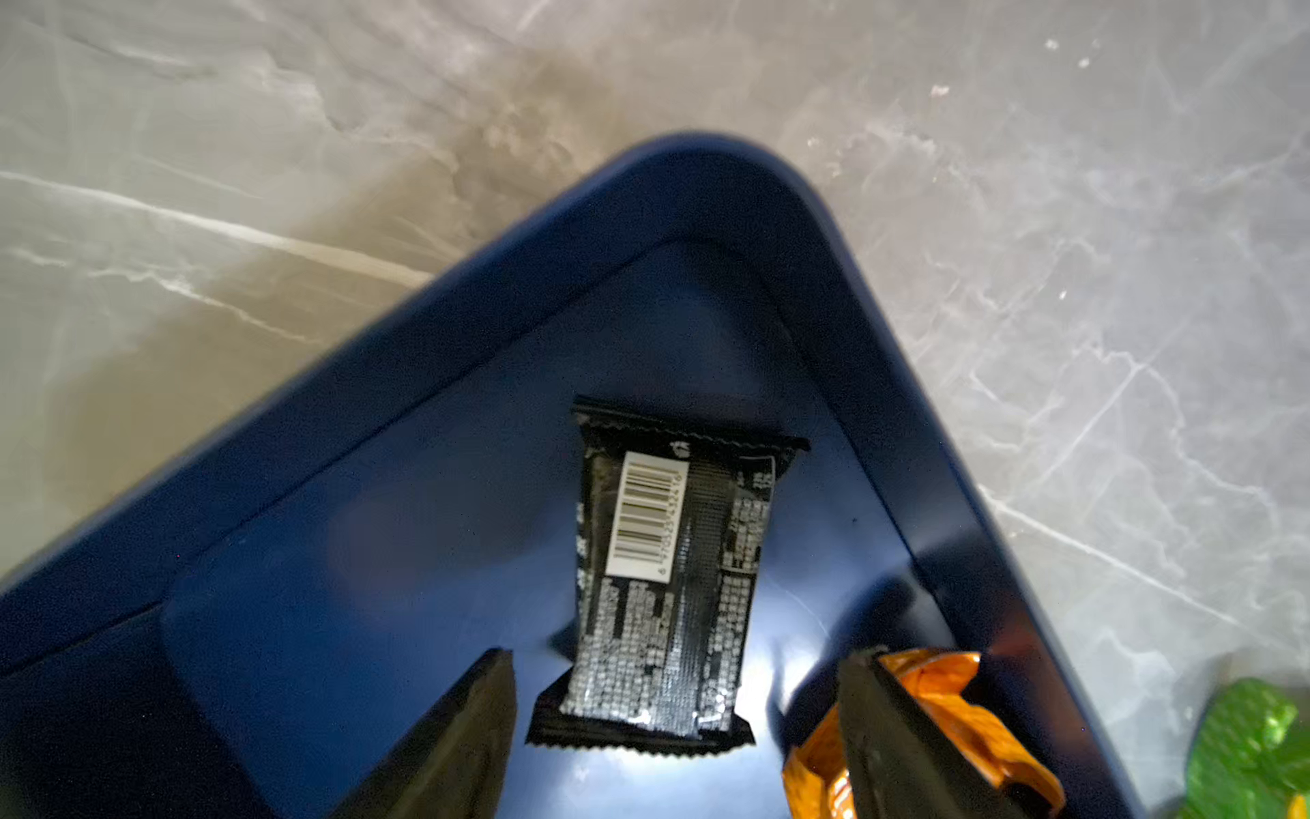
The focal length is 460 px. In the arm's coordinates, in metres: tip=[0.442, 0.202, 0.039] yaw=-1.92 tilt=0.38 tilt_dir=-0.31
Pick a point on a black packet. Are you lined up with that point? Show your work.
Black packet: at (666, 559)
Going straight down, the gripper lands at: (666, 636)
Error right in the image: about 0.000 m
Error up in the image: about 0.017 m
Image right, in the arm's axes = (cos(yaw), sin(yaw)) = (cos(-1.92), sin(-1.92)) = (-0.342, -0.940)
Image up, in the arm's axes = (-sin(yaw), cos(yaw)) = (0.940, -0.342)
Move = error right * image right + error up * image up = 0.000 * (-0.342, -0.940) + 0.017 * (0.940, -0.342) = (0.016, -0.006) m
Goal = tip + move = (0.442, 0.202) + (0.016, -0.006) = (0.458, 0.196) m
Distance to move = sqrt(0.016^2 + (-0.006)^2) = 0.017 m
Lined up (within 0.02 m)? 0.017 < 0.02, so yes
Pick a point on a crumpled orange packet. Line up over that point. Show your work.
Crumpled orange packet: at (950, 701)
Going straight down, the gripper lands at: (666, 636)
Error right in the image: about 0.070 m
Error up in the image: about -0.017 m
Image right, in the arm's axes = (cos(yaw), sin(yaw)) = (cos(-1.92), sin(-1.92)) = (-0.342, -0.940)
Image up, in the arm's axes = (-sin(yaw), cos(yaw)) = (0.940, -0.342)
Move = error right * image right + error up * image up = 0.070 * (-0.342, -0.940) + (-0.017) * (0.940, -0.342) = (-0.040, -0.060) m
Goal = tip + move = (0.442, 0.202) + (-0.040, -0.060) = (0.402, 0.142) m
Distance to move = sqrt((-0.040)^2 + (-0.060)^2) = 0.072 m
Already lined up (within 0.02 m)? 0.072 >= 0.02, so no
